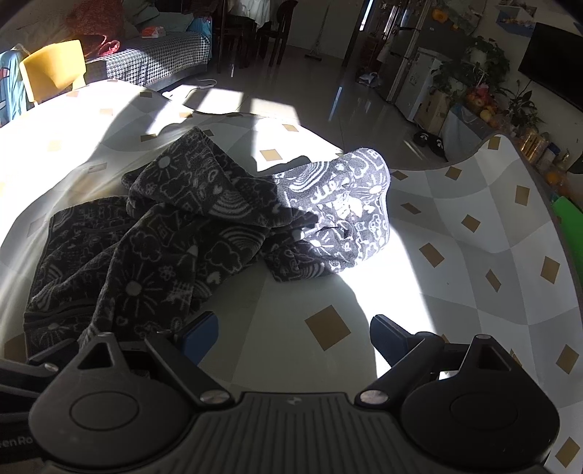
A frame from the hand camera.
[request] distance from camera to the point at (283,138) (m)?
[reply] 0.588 meters
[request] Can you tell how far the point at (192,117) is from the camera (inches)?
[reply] 25.4 inches
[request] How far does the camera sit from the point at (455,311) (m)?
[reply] 0.327 meters
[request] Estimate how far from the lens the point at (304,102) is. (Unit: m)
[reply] 1.602 meters
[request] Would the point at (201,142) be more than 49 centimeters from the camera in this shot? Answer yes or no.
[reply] no
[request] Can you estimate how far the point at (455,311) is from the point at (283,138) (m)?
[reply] 0.503 meters
